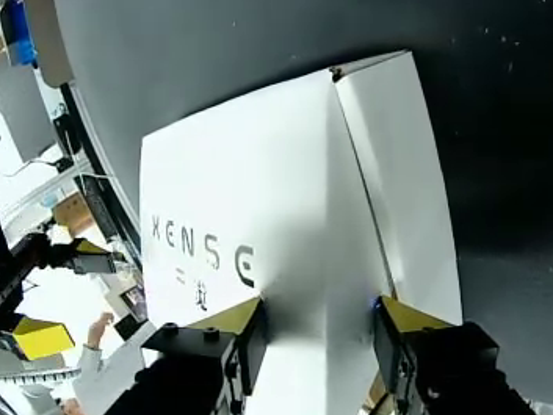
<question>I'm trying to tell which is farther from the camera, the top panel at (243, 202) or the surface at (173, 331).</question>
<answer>top panel at (243, 202)</answer>
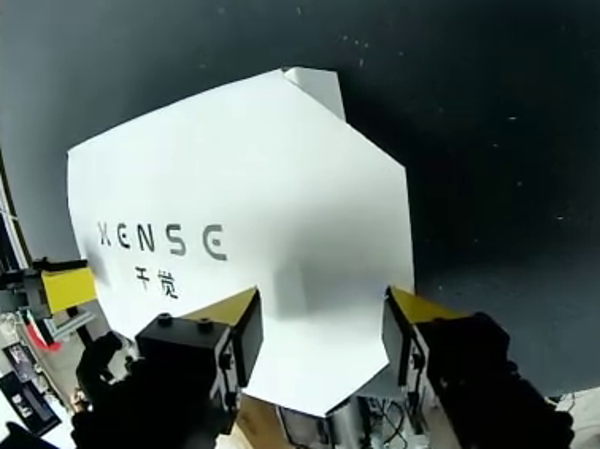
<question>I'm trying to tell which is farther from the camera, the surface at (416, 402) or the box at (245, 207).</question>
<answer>box at (245, 207)</answer>
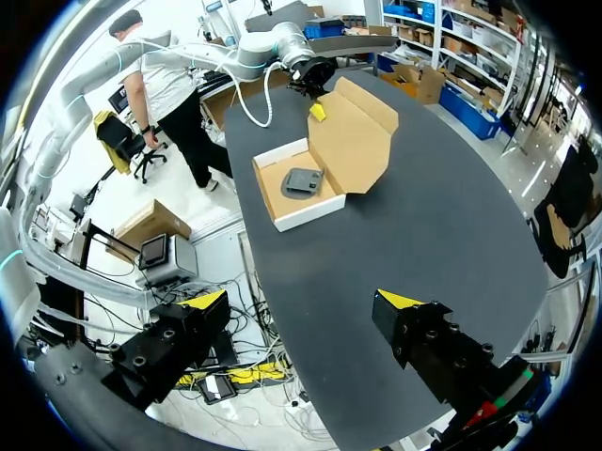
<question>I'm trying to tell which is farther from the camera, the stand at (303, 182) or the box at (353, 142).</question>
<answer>stand</answer>
